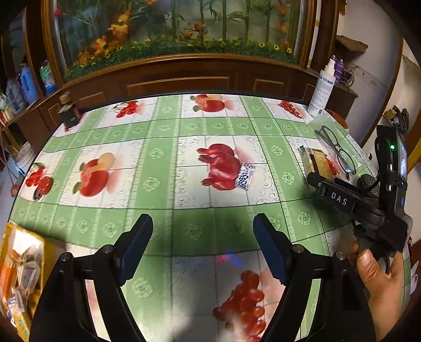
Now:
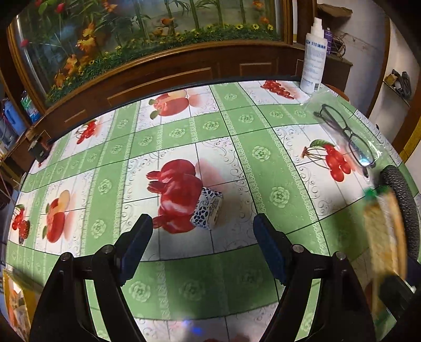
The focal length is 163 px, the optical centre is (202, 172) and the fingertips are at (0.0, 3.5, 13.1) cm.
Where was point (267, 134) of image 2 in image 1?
[281, 139]
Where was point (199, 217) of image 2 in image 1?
[242, 179]
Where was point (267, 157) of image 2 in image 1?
[281, 153]
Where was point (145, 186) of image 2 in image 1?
[196, 157]
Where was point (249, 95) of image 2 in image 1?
[269, 109]
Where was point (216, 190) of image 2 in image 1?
[251, 165]
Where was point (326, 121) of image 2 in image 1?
[323, 138]
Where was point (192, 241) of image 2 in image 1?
[233, 196]
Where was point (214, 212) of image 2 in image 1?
[250, 178]
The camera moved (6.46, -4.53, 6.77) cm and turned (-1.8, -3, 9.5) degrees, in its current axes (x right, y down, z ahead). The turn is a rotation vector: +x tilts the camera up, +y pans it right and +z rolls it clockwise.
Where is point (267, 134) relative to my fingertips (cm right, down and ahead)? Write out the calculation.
Same point in image 1: (281, 139)
Lens distortion: too large to triangulate
Depth by eye ≈ 20.0 cm
Right of the camera ≈ 8.6 cm
Down from the camera ≈ -5.1 cm
From the fingertips = (right, down, depth) - fingertips = (8.6, -5.1, 20.0) - (0.0, 3.5, 13.1) = (8.6, -8.6, 6.9) cm
Between the fingers? no
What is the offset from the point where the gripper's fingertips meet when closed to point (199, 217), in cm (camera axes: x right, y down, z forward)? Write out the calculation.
Same point in image 1: (242, 179)
Lens distortion: small
Corrected for the turn = (242, 179) rotated by (1.8, 3, -9.5) degrees = (251, 166)
Disparity in x = 251 - 199 = 52 px
Pixels from centre = 251 - 202 = 49 px
Depth = (focal length · move right - pixels from centre · move ahead) / disparity = (163 · 6.46 - 49 · 6.77) / 52 = (1052.98 - 331.73) / 52 = 721.25 / 52 = 13.9 cm
Right of the camera = (x - centre x) · depth / focal length = (199 - 202) · 13.9 / 163 = -0.3 cm
Down from the camera = (y - centre y) · depth / focal length = (217 - 172) · 13.9 / 163 = 3.8 cm
From the fingertips = (right, down, depth) - fingertips = (-0.3, 3.8, 13.9) - (0.0, 3.5, 13.1) = (-0.3, 0.3, 0.8) cm
Between the fingers? maybe
